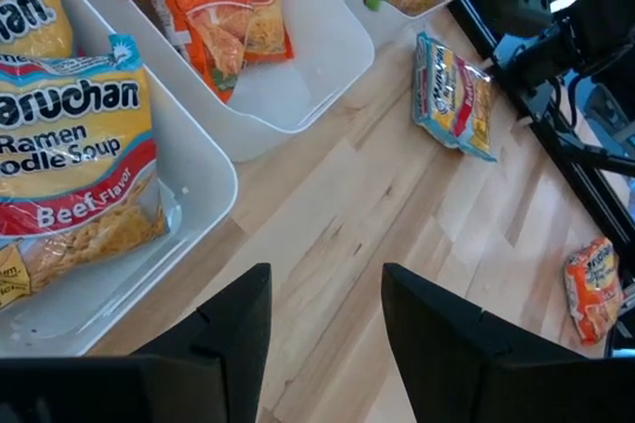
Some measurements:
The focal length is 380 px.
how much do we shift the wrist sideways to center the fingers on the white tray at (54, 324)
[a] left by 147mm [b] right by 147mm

[a] left by 147mm

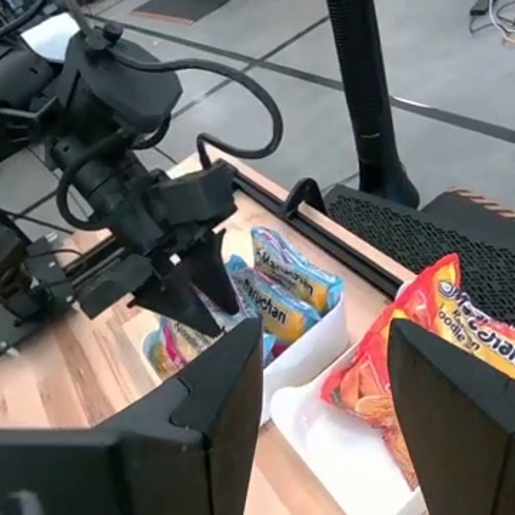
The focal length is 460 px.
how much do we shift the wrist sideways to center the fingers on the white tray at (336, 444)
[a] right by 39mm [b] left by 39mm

[a] right by 39mm

